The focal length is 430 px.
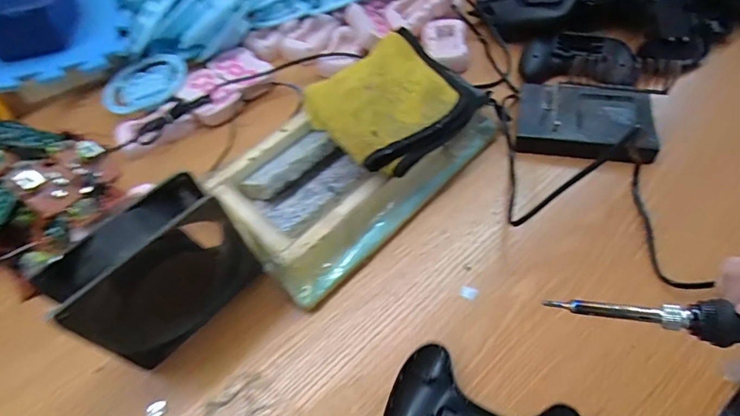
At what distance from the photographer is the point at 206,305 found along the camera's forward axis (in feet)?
1.178

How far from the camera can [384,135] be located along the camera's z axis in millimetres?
387

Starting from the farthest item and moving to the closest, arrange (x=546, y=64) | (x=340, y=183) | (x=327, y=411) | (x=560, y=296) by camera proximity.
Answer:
(x=546, y=64) → (x=340, y=183) → (x=560, y=296) → (x=327, y=411)

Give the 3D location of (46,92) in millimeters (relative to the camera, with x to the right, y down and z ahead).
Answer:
(-414, -147, 553)

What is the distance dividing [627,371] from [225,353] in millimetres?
304

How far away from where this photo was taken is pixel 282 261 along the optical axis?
1.132 ft

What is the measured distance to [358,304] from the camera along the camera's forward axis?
36.1 centimetres

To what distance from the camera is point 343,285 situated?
37.0 centimetres

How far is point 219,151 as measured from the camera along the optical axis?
0.497 m

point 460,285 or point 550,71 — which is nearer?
point 460,285

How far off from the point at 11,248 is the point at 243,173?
230 mm

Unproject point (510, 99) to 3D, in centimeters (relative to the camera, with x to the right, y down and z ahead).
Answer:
(15.5, -11.9, 47.5)

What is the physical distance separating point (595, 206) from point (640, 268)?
65 mm

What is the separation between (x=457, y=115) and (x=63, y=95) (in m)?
0.524

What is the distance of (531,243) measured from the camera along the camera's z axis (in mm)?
383

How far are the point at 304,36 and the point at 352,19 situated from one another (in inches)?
2.95

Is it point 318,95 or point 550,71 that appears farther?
point 550,71

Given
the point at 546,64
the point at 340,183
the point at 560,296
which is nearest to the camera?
the point at 560,296

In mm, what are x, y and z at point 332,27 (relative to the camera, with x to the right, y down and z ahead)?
(-51, -245, 585)

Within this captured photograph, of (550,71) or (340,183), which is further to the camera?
(550,71)

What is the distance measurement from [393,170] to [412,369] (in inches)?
6.46

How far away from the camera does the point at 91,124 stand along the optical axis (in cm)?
55.6

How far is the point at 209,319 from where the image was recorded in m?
0.369
